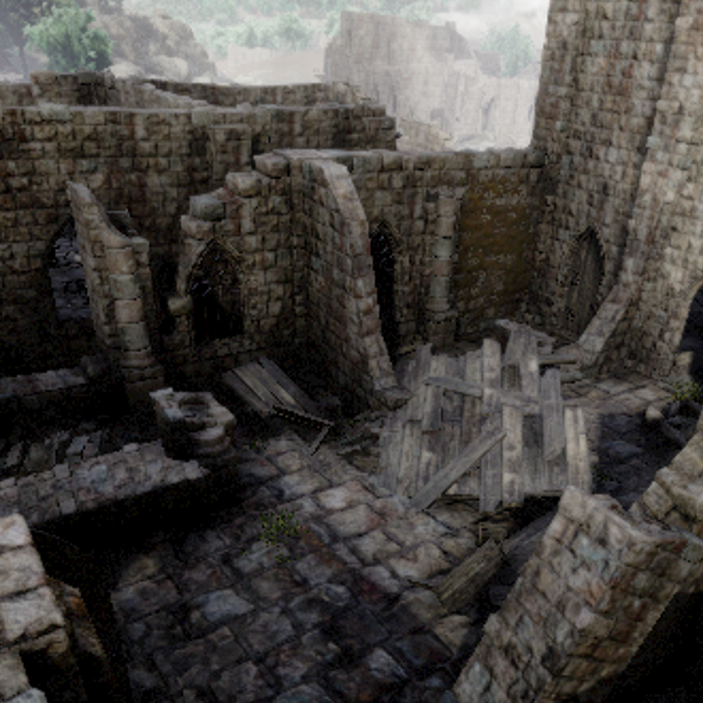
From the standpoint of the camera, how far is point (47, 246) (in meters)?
20.7

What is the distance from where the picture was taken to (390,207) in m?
21.8

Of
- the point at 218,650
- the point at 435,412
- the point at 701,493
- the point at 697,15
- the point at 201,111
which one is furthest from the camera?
the point at 201,111

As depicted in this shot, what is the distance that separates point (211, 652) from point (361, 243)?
36.1 feet

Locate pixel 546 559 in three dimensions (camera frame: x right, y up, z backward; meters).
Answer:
(2.53, -2.68, -8.31)

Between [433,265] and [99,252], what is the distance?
10.2m

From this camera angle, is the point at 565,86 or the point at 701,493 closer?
the point at 701,493

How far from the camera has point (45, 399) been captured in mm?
18210

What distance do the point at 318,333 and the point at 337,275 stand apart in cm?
229

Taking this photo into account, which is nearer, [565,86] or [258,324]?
[258,324]

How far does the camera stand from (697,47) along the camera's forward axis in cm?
1930

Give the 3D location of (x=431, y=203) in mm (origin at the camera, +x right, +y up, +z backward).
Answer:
(2581, 4418, -22177)

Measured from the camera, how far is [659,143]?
20.6 m

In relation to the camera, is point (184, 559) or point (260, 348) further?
point (260, 348)

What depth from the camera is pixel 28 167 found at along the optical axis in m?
20.0

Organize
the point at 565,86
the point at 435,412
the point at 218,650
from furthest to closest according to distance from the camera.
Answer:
the point at 565,86, the point at 435,412, the point at 218,650

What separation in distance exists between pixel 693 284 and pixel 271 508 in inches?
571

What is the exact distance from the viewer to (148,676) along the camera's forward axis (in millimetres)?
10659

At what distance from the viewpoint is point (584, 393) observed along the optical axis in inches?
820

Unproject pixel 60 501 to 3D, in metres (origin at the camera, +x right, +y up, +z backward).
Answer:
(-5.50, -2.94, -13.32)

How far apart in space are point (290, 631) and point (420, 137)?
3782cm

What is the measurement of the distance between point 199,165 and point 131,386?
7.68 meters

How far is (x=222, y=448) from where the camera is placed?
14.6 metres
